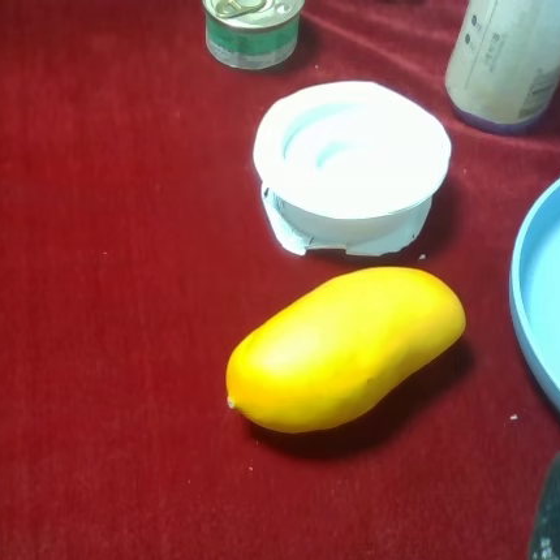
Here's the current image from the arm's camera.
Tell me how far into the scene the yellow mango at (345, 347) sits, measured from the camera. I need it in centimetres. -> Roughly 34.2 centimetres.
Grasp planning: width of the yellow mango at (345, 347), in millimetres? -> Roughly 58 millimetres.
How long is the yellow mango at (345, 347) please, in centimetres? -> Roughly 11.4 centimetres.
